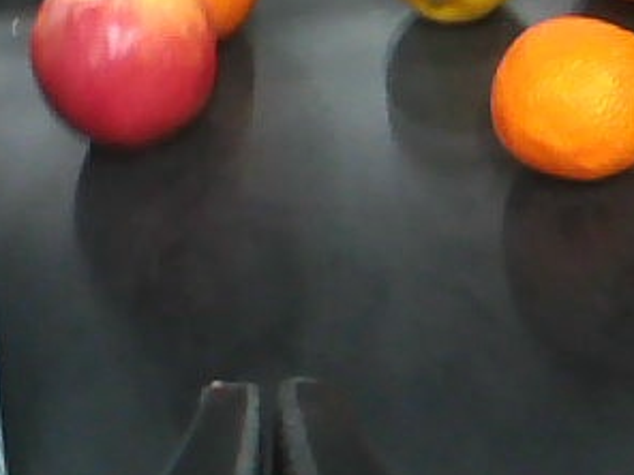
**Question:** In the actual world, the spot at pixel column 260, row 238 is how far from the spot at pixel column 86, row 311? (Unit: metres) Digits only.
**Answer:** 0.088

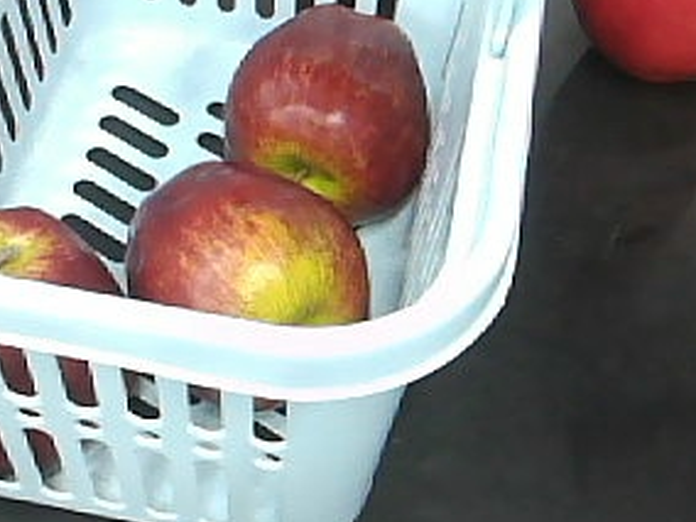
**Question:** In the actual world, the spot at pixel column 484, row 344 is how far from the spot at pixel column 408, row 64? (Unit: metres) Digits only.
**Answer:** 0.108

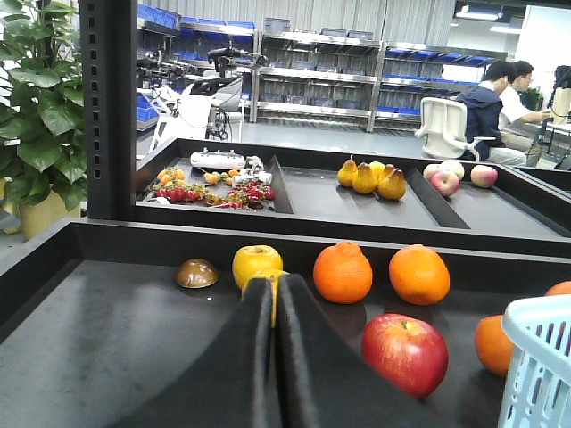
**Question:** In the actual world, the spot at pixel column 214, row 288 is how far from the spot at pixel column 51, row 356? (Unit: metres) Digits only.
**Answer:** 0.271

